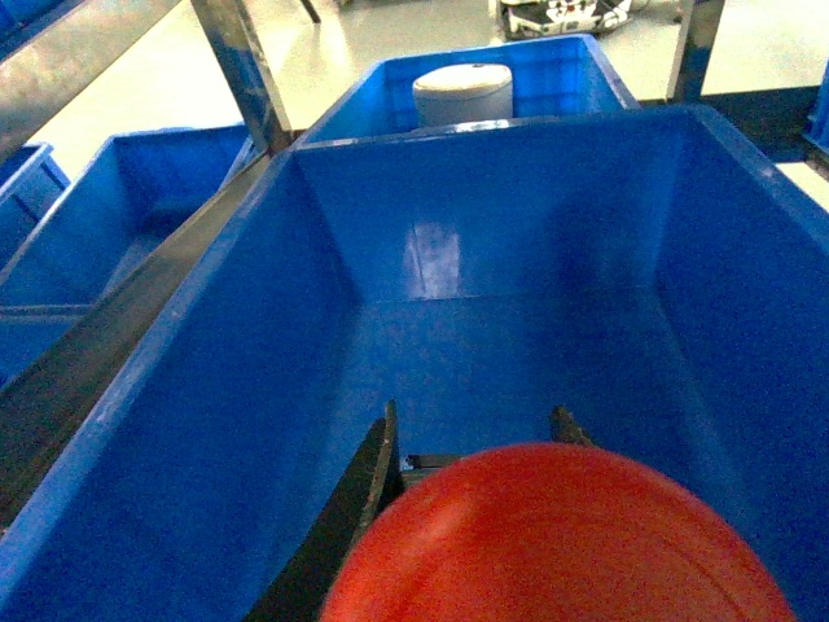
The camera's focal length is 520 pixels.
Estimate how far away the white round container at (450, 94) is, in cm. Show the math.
Actual size ≈ 14.0 cm
Edges: (413, 98), (512, 88)
Size in pixels = sqrt((512 - 413)^2 + (98 - 88)^2) = 100 px
Depth = focal length * actual size / size in pixels = 520 * 14.0 / 100 = 72.8 cm
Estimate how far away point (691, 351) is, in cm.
41.2
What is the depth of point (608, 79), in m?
0.55
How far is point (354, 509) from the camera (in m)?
0.07
